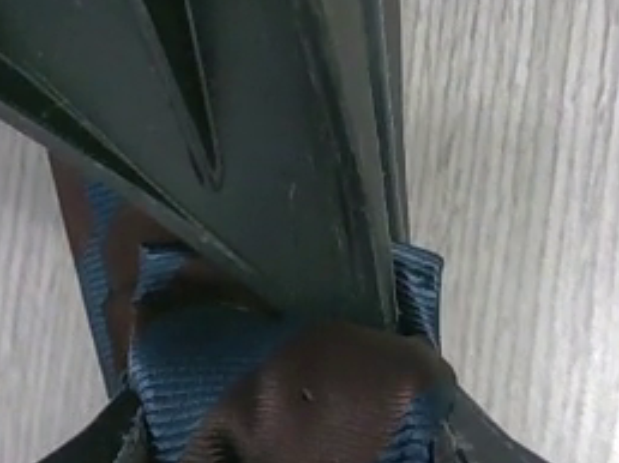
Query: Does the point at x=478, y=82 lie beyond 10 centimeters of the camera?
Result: Yes
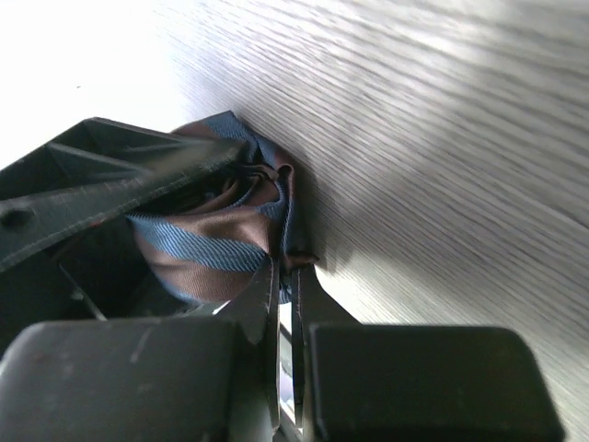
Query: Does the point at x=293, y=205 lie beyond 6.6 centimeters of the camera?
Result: Yes
